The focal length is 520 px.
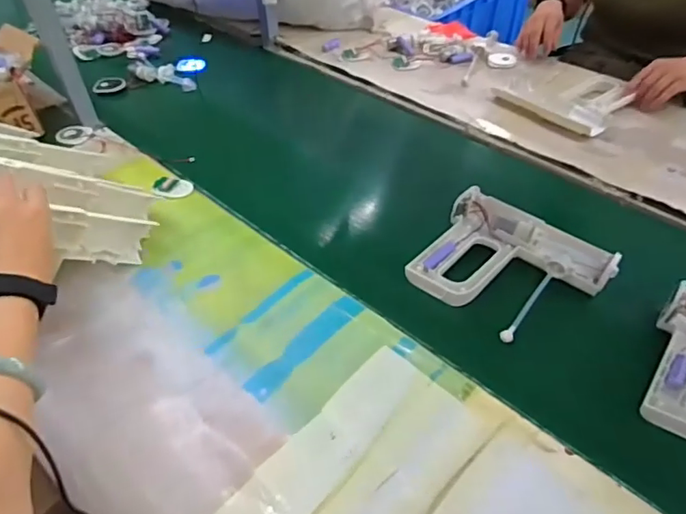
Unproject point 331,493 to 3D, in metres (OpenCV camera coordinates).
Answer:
(-0.011, 0.222, 0.484)

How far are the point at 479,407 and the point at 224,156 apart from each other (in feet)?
2.708

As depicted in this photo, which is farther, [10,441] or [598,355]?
[598,355]

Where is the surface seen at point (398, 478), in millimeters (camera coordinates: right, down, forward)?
(52, 211, 492)

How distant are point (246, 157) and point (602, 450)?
2.896 feet

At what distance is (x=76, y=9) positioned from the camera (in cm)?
121.0

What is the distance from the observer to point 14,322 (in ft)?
1.331

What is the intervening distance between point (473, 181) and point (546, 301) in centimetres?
46.2

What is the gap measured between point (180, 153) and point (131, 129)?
4.22 inches

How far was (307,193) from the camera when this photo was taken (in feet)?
4.026

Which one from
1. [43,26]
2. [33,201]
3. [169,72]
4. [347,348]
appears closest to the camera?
[33,201]

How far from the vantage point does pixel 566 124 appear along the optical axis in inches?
35.33

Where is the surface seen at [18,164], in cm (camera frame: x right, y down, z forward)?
(-35.2, -10.0, 56.1)

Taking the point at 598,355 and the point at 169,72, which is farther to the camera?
the point at 169,72

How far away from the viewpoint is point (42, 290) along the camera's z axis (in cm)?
43.0

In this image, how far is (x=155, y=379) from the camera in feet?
1.882

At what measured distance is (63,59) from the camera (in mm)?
861

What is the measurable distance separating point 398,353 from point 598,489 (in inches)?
8.96

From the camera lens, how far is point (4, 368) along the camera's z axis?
36.1cm

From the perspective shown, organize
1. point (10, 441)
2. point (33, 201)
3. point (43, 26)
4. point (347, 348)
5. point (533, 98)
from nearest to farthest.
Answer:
point (10, 441), point (33, 201), point (347, 348), point (43, 26), point (533, 98)

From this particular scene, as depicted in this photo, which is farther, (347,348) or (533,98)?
(533,98)

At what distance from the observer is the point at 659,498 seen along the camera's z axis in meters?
0.569

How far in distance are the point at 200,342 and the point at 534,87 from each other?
0.794 meters
